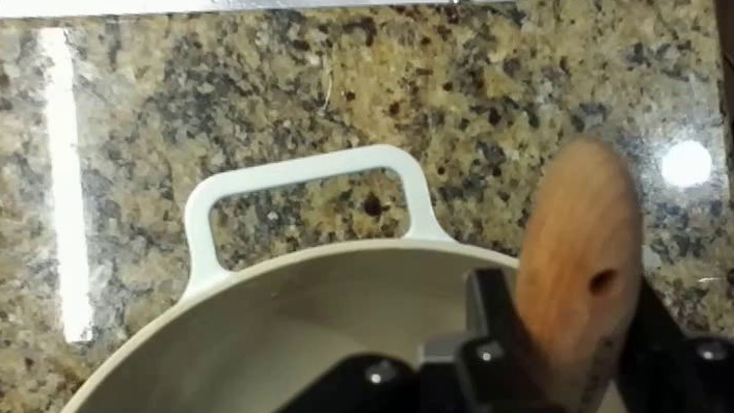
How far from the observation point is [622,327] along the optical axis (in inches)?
5.50

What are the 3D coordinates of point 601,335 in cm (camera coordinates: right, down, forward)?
(4.4, 2.4, 13.9)

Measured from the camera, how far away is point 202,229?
24.1 centimetres

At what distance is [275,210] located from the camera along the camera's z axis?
353 mm

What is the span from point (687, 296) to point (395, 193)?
6.10 inches

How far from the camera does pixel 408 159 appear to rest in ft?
0.83

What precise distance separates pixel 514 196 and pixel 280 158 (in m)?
0.11

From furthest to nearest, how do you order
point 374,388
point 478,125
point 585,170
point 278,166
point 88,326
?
1. point 478,125
2. point 88,326
3. point 278,166
4. point 585,170
5. point 374,388

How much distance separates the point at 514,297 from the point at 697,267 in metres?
0.26

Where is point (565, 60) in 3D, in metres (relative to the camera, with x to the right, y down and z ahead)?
(0.098, -0.072, 0.374)

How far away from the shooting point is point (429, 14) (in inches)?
14.56

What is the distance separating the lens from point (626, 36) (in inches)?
14.89

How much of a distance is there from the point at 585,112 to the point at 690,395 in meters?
0.28

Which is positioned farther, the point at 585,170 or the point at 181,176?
the point at 181,176

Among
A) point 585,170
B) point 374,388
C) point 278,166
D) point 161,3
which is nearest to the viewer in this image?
point 374,388

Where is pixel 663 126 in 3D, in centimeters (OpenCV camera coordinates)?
(14.9, -4.0, 37.5)

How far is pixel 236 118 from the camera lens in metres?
0.36

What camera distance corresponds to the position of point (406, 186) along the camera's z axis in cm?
25.1

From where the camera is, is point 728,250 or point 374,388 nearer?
point 374,388

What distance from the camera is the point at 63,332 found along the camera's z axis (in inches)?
13.33

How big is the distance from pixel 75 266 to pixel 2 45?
101mm

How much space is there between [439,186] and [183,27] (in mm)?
137

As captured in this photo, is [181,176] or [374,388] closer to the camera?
[374,388]
